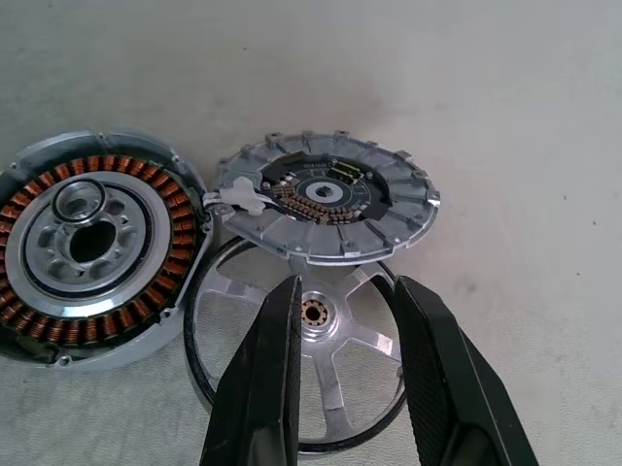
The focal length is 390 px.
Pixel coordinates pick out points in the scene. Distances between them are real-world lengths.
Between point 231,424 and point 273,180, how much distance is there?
0.365 feet

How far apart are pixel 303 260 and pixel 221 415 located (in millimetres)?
64

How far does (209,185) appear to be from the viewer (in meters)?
0.183

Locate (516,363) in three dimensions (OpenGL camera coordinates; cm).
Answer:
(8.6, -5.4, -15.6)

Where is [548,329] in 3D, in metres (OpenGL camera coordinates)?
(0.104, -0.042, -0.163)

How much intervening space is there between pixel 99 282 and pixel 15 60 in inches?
6.40

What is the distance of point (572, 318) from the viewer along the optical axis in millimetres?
165

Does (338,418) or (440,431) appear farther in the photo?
(338,418)

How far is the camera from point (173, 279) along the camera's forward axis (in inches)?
5.59

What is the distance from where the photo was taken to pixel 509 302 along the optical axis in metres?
0.169

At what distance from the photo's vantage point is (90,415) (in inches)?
5.56

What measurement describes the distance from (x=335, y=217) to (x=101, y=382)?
0.110m

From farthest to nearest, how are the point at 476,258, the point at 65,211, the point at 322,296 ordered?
1. the point at 476,258
2. the point at 65,211
3. the point at 322,296

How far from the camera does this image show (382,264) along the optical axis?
0.475 feet

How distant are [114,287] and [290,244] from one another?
0.066 meters

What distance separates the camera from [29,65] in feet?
0.691

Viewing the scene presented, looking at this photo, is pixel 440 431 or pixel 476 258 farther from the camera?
pixel 476 258

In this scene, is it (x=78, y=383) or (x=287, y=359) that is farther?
(x=78, y=383)

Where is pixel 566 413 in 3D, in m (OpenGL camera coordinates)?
(0.100, -0.070, -0.147)

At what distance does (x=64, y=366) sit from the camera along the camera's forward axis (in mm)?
120

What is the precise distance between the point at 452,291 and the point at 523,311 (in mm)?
31

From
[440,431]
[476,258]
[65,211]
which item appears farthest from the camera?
[476,258]

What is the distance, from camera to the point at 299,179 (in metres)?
0.160
